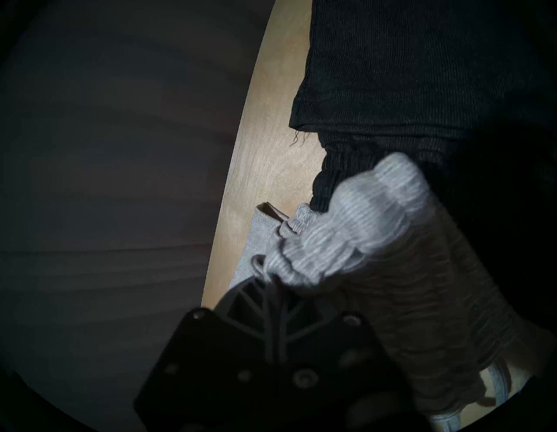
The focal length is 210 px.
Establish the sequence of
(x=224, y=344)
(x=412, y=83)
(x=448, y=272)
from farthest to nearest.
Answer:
(x=412, y=83)
(x=448, y=272)
(x=224, y=344)

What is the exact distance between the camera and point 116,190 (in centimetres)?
62.5

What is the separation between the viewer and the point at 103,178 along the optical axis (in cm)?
58.5

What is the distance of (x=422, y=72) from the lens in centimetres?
9.8

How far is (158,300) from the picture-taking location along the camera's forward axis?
0.87 m

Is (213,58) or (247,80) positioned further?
(247,80)

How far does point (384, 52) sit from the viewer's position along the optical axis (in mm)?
113

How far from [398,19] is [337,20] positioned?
47mm

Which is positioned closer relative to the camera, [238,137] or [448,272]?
[448,272]

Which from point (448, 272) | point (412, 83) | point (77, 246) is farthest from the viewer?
point (77, 246)

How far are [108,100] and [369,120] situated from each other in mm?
709

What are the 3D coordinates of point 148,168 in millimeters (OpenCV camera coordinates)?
(-418, -152, 662)

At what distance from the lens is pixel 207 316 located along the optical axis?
2.94 inches

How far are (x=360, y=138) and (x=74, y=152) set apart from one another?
74.5 cm

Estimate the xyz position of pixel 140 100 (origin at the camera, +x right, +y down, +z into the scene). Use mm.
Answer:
(-399, -339, 565)

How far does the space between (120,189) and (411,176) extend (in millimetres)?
786

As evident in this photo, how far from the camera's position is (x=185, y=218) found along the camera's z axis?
81.4cm

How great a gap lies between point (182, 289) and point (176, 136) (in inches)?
26.01

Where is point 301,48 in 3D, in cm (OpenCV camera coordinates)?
(2.5, -15.8, 18.3)

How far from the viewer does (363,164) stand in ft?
0.42

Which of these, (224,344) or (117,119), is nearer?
(224,344)

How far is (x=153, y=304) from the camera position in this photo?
0.86 meters

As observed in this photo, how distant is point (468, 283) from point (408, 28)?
5.68 inches
